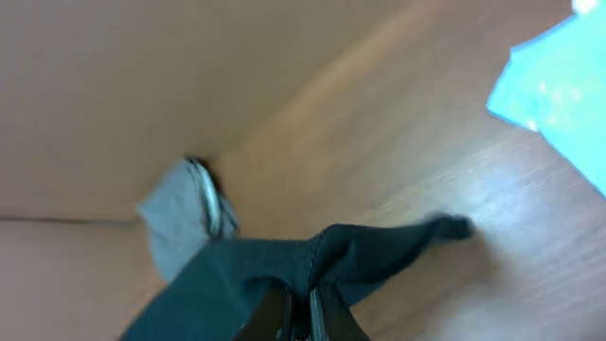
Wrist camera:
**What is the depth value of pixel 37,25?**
50.5 centimeters

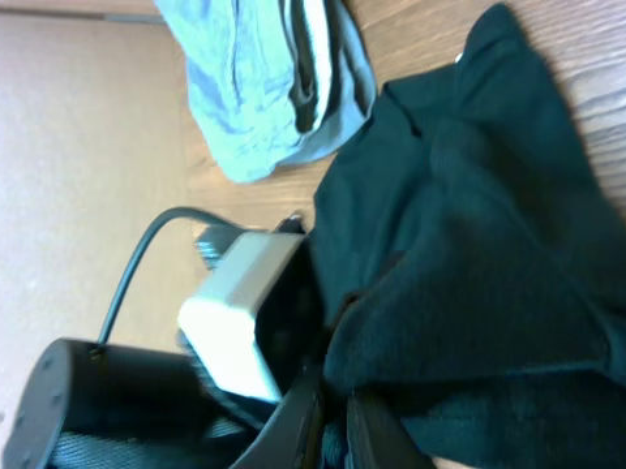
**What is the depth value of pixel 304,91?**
41.5 centimeters

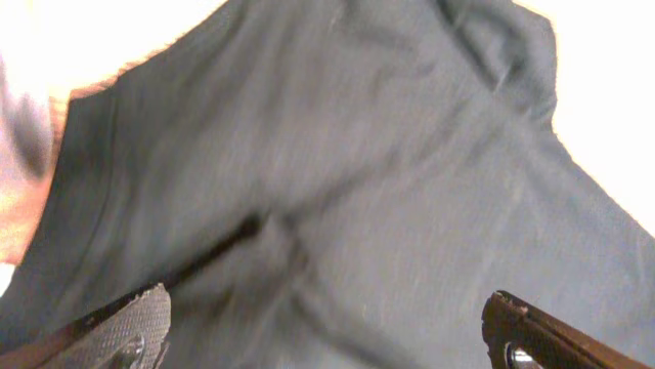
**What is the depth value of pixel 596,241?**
29.3 centimeters

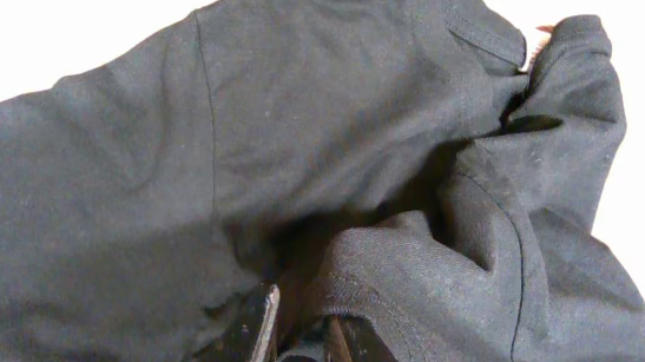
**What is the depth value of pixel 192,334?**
19.8 centimeters

